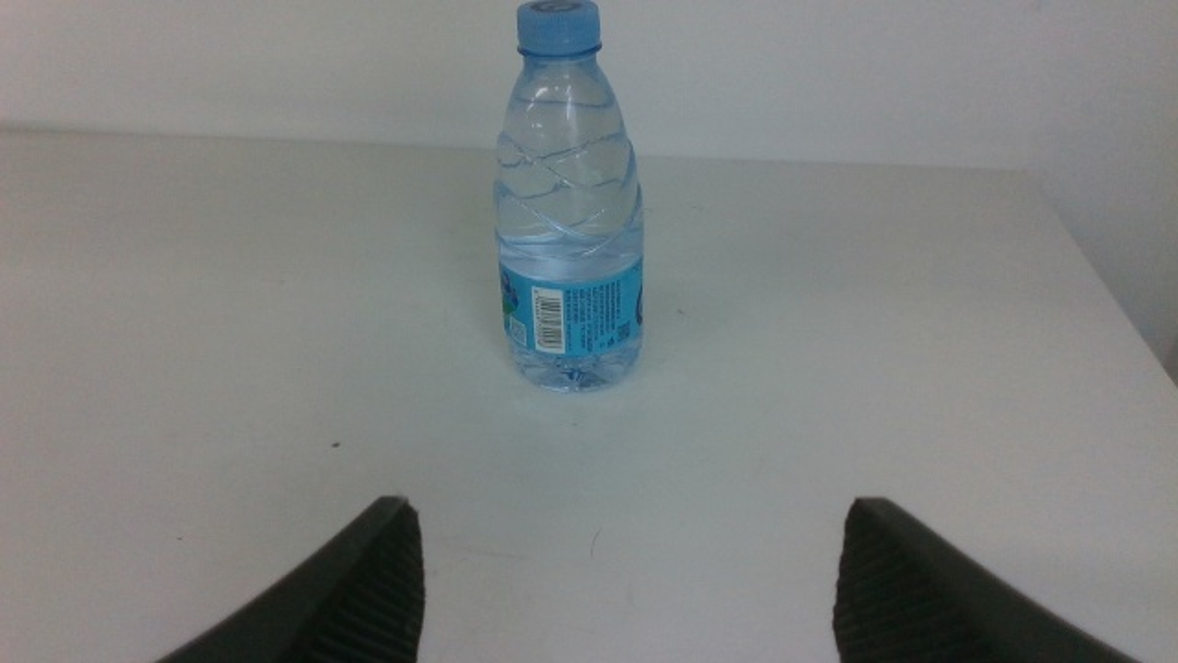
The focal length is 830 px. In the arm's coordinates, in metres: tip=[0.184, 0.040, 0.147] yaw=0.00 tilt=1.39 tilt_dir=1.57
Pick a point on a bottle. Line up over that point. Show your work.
Bottle: at (565, 183)
Spot straight below the gripper: below the image
Offset right in the image: about -0.016 m
Offset up in the image: about 0.229 m
Image right, in the arm's axes = (cos(yaw), sin(yaw)) = (cos(0.00), sin(0.00)) = (1.000, 0.000)
Image up, in the arm's axes = (-sin(yaw), cos(yaw)) = (0.000, 1.000)
Move = offset right * image right + offset up * image up = -0.016 * (1.000, 0.000) + 0.229 * (0.000, 1.000) = (-0.016, 0.229) m
Target = tip + move = (0.184, 0.040) + (-0.016, 0.229) = (0.168, 0.269) m
Distance to move = sqrt((-0.016)^2 + 0.229^2) = 0.230 m
Lined up before the move (within 0.02 m)? 0.230 >= 0.02, so no
